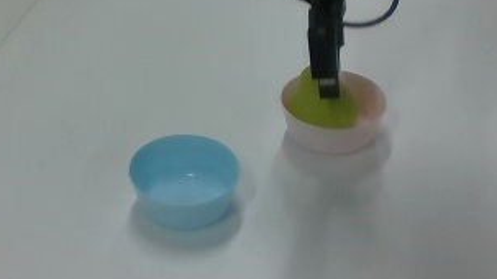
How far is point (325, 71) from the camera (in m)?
1.019
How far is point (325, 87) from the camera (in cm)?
104.4
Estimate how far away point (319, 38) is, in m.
0.991
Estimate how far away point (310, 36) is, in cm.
99.3
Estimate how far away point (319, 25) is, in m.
1.004
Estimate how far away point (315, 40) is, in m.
0.992
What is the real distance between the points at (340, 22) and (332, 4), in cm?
3.5
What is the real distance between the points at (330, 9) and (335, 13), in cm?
2.3
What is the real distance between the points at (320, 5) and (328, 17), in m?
0.016
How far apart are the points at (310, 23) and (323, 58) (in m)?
0.051
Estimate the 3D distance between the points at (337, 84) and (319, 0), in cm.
10.0
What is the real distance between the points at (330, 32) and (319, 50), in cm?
2.2
